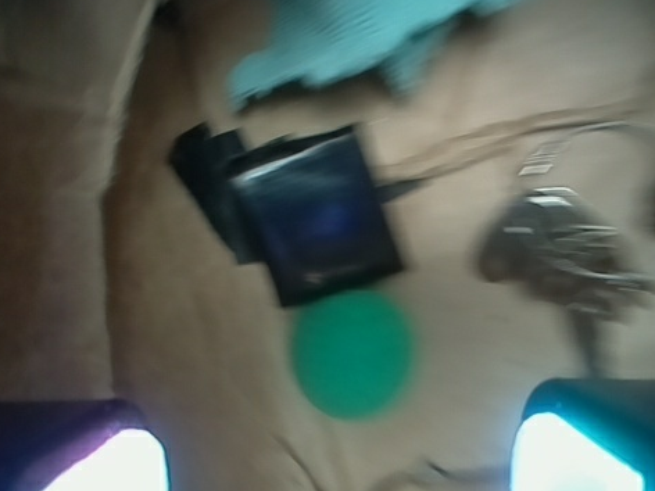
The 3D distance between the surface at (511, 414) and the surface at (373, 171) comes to 9 centimetres.
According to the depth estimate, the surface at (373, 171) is 13 centimetres from the camera.
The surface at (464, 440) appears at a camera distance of 16 centimetres.
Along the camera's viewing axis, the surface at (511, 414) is 15 centimetres out.
